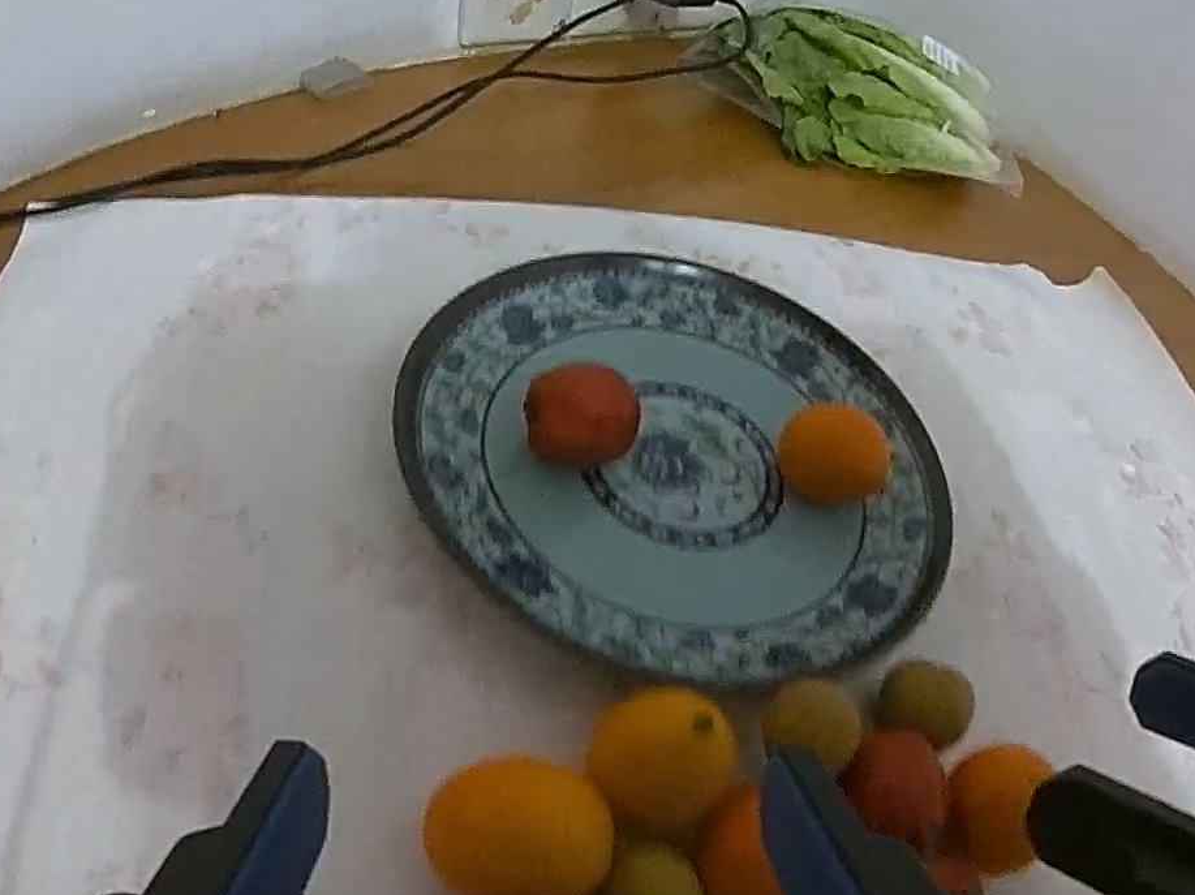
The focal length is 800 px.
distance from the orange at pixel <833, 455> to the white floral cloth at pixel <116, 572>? 206 millimeters
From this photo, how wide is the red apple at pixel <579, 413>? 32 millimeters
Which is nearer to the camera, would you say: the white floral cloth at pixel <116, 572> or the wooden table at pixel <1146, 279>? The white floral cloth
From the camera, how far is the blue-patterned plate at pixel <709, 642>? 202 millimeters
